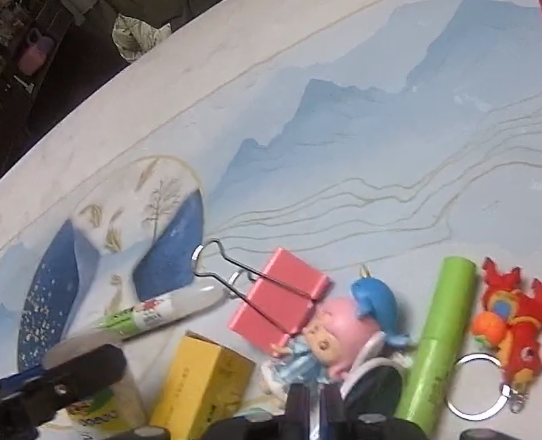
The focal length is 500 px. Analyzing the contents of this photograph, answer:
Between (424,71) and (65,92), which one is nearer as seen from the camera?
(424,71)

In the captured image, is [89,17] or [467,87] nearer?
[467,87]

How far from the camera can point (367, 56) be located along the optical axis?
35.5 cm

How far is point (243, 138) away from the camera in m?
0.38

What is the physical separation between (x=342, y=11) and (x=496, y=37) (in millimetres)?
156

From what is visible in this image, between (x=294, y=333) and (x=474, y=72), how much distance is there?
0.20 meters

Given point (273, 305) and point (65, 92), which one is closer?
point (273, 305)

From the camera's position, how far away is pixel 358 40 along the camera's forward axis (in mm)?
372

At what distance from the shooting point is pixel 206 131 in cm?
42.3

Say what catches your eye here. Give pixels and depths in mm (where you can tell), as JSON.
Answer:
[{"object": "green stick", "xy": [439, 343], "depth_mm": 201}, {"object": "pink-haired doll", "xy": [338, 337], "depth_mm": 219}, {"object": "red dragon keychain", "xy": [514, 329], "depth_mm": 187}, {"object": "yellow carton", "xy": [201, 385], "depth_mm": 240}, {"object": "pink binder clip", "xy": [278, 300], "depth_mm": 260}, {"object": "sunglasses", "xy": [371, 392]}]

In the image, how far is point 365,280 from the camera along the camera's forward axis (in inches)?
9.06

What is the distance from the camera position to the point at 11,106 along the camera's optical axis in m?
3.08

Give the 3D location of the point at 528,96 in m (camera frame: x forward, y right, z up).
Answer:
(0.258, 0.146, 0.075)

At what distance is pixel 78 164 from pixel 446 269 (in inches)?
18.11

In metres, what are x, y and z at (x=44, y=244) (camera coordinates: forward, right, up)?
(0.502, -0.243, -0.021)

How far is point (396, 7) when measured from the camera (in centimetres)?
37.2

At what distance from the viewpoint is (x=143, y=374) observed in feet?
1.04

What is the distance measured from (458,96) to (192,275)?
0.21m
